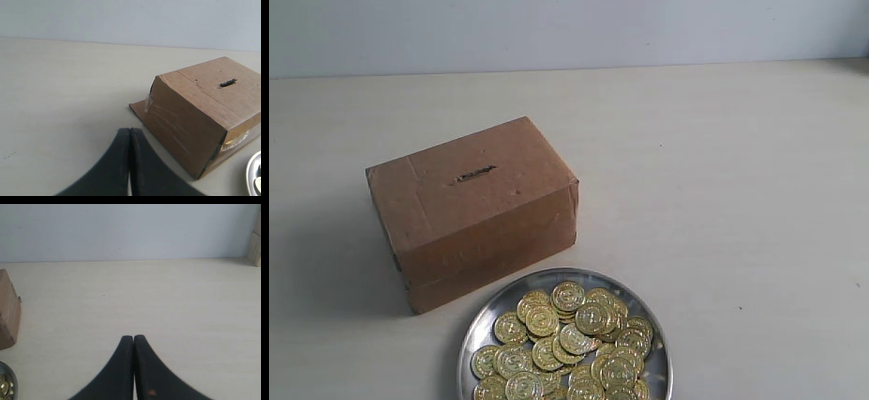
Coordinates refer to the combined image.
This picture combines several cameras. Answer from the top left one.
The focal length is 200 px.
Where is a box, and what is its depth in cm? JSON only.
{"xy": [204, 118], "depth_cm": 26.2}
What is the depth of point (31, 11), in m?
0.583
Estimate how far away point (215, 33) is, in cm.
70.1
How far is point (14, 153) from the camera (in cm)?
30.3
